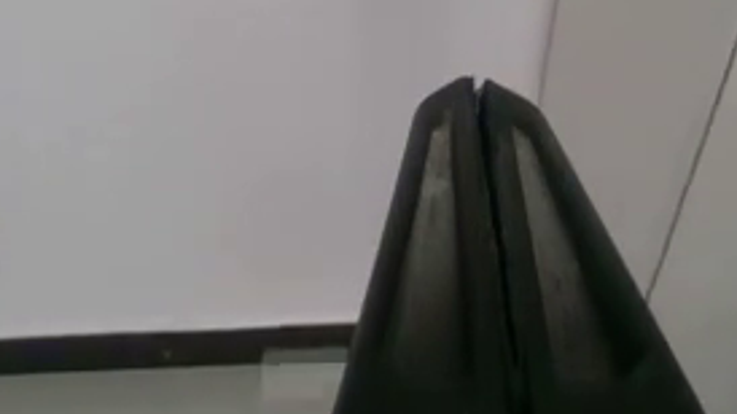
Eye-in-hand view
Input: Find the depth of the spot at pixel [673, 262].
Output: 464 mm from the camera.
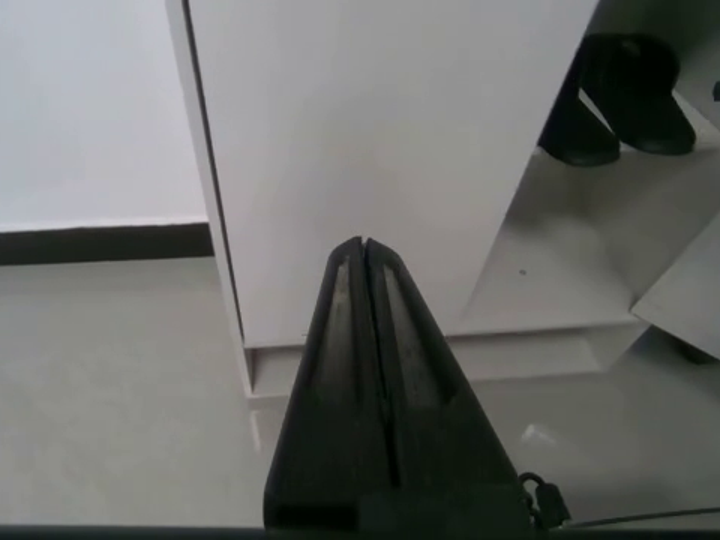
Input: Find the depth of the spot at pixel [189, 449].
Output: 525 mm from the camera.
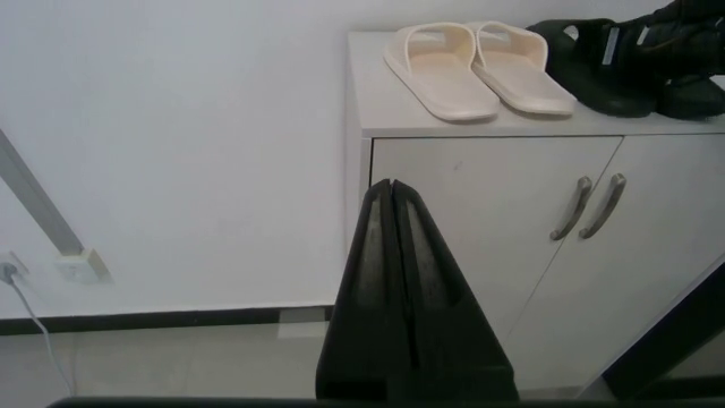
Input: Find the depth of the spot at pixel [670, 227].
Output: 409 mm from the camera.
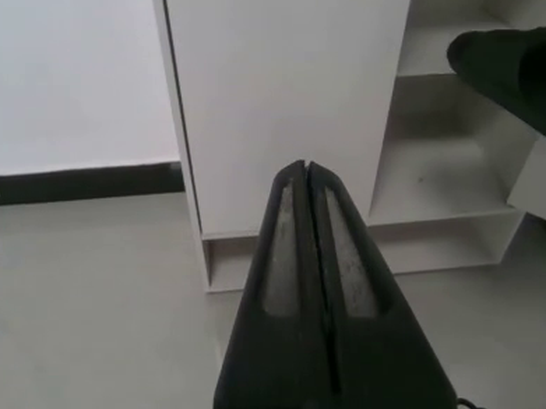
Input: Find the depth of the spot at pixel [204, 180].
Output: 514 mm from the camera.
